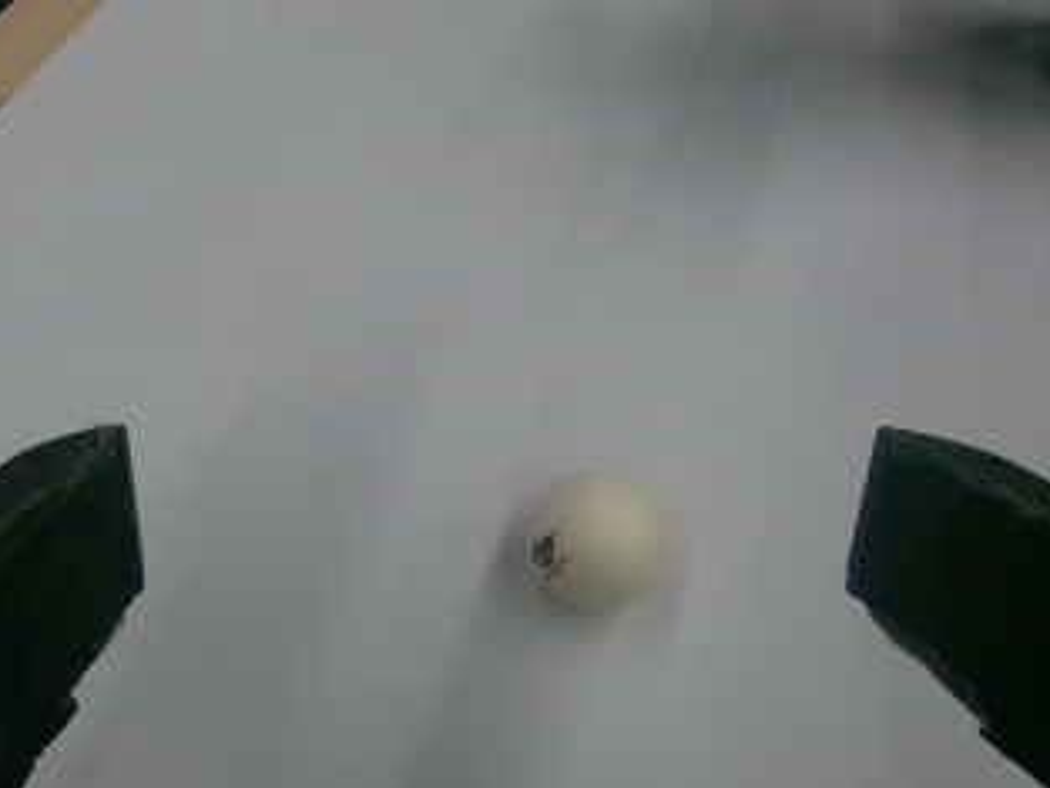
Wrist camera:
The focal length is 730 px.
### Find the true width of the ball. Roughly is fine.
40mm

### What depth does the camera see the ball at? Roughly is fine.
198mm

